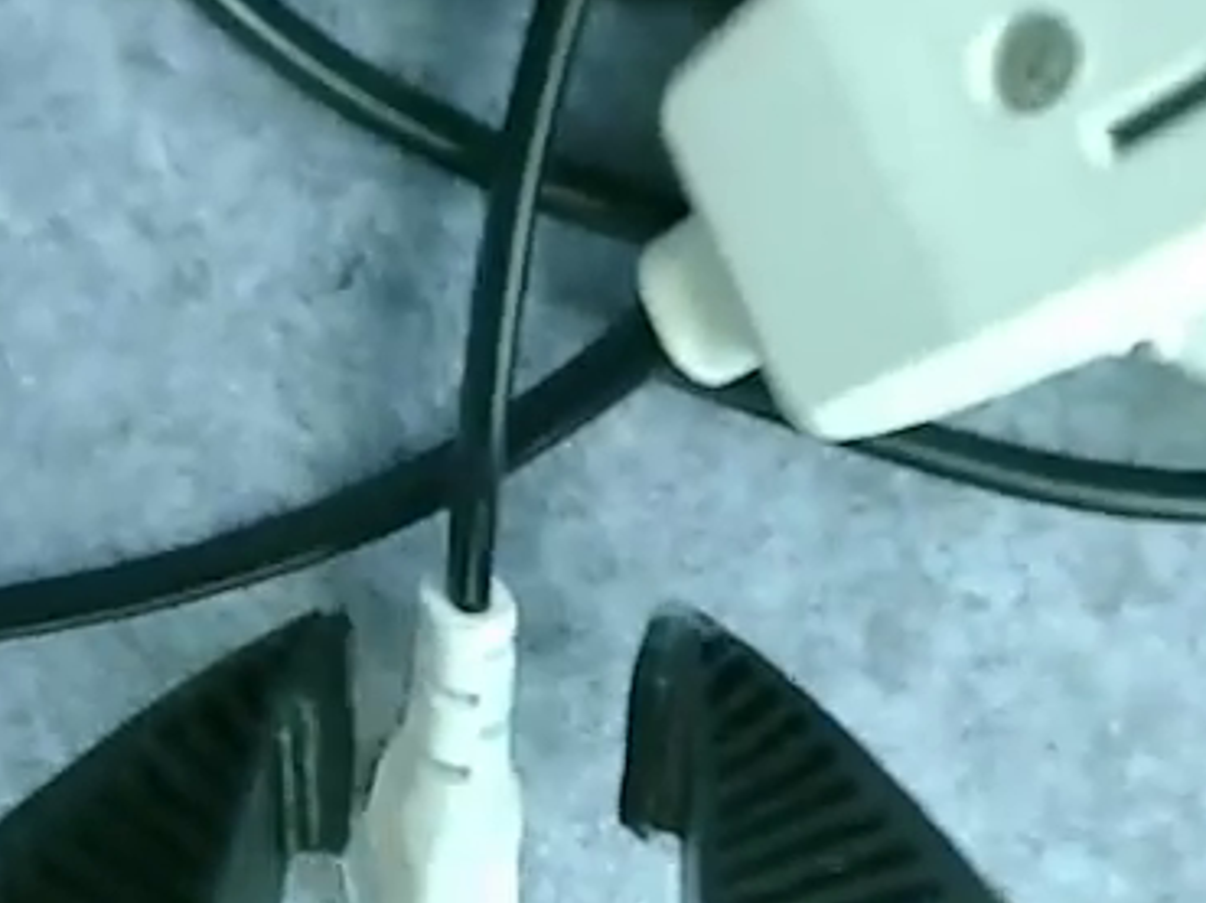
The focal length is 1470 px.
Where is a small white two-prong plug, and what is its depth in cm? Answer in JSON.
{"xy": [451, 836], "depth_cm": 11.7}
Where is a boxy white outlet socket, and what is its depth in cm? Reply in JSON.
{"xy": [1080, 102], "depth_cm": 8.1}
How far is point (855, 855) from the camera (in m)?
0.10
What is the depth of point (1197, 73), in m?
0.08
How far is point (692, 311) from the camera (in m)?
0.11
